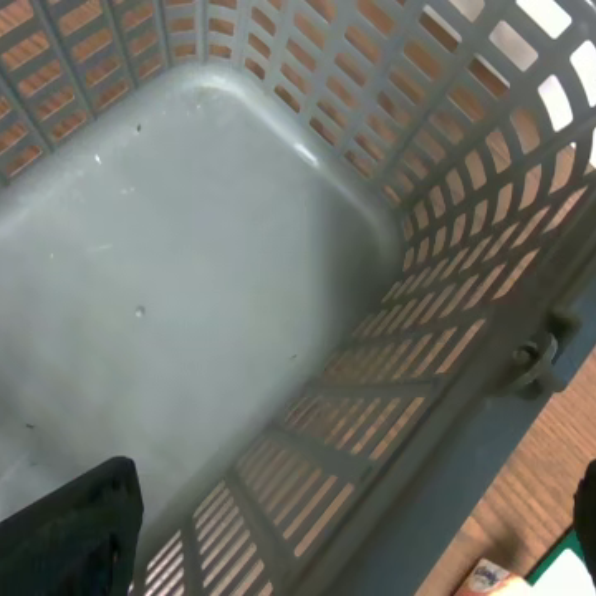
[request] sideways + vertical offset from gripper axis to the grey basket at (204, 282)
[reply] 106mm left; 82mm down
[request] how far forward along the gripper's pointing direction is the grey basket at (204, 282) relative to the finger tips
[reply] around 271mm
